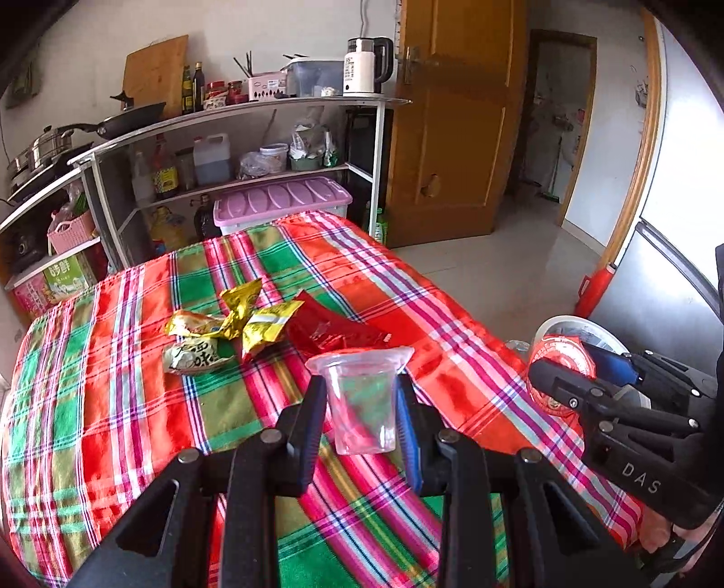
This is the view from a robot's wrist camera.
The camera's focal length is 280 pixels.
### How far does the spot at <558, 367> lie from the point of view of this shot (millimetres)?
Roughly 116 mm.

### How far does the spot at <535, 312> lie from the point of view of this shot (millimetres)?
Roughly 1072 mm.

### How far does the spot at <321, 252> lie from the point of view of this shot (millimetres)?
Roughly 335 mm.

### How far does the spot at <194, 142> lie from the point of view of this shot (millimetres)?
Roughly 819 mm.

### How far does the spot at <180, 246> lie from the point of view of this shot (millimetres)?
Roughly 1043 mm.

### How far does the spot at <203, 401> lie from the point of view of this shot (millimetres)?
Roughly 184 mm.

